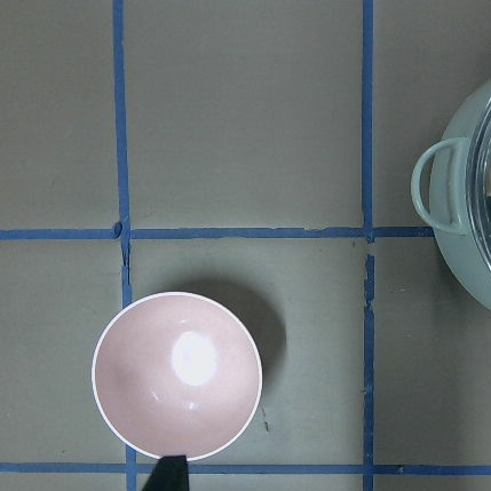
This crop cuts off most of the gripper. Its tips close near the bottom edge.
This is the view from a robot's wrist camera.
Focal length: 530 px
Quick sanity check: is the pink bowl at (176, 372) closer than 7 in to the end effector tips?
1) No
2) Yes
1
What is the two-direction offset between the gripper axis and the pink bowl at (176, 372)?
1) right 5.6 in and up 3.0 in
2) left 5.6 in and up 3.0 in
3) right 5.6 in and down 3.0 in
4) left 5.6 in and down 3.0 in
4
